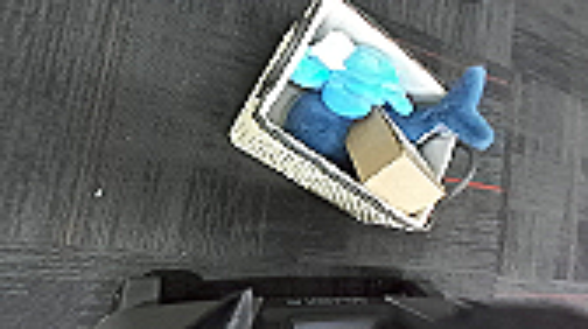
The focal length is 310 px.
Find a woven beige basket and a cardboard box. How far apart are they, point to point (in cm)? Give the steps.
Woven beige basket: at (260, 138), depth: about 52.2 cm
Cardboard box: at (393, 173), depth: about 51.0 cm
Gap across the image: about 22.5 cm
Depth gap = 52.2 - 51.0 = 1.2 cm
Straight-line distance = sqrt(gap across the image^2 + depth gap^2) = sqrt(22.5^2 + 1.2^2) = 22.5 cm
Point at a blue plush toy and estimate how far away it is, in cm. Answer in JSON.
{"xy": [453, 113], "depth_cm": 58.9}
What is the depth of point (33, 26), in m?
0.51
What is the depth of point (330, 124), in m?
0.56
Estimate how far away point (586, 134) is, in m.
1.11
